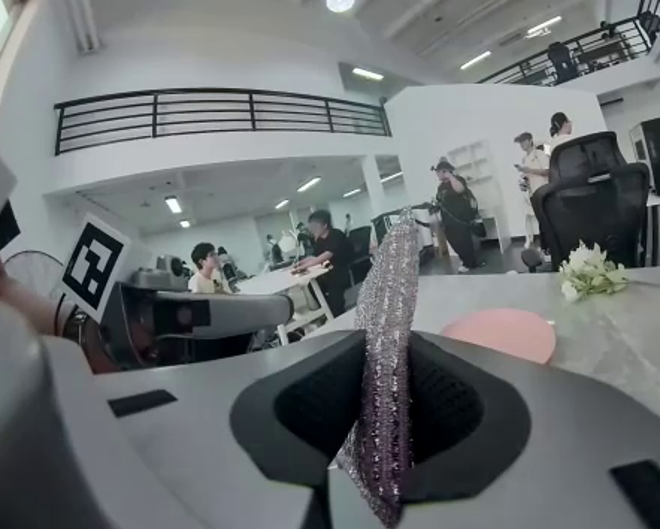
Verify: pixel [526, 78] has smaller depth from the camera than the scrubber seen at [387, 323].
no

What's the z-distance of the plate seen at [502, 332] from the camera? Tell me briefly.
Estimated at 0.43 m.

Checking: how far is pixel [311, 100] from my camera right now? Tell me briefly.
Somewhere near 3.79 m.

